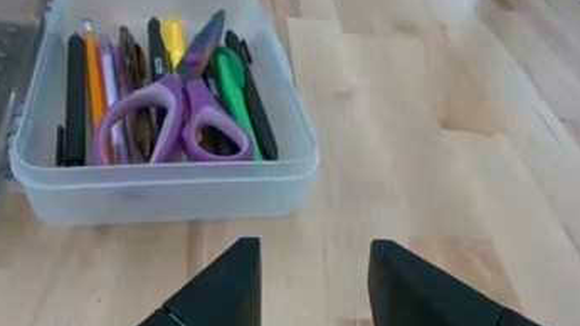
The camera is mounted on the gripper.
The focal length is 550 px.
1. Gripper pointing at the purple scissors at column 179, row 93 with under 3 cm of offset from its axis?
no
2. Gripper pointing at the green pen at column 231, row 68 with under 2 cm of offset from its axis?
no
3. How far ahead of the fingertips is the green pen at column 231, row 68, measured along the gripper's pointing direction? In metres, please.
Around 0.233 m forward.
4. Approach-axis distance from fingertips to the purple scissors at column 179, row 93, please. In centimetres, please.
Around 19.1 cm forward.
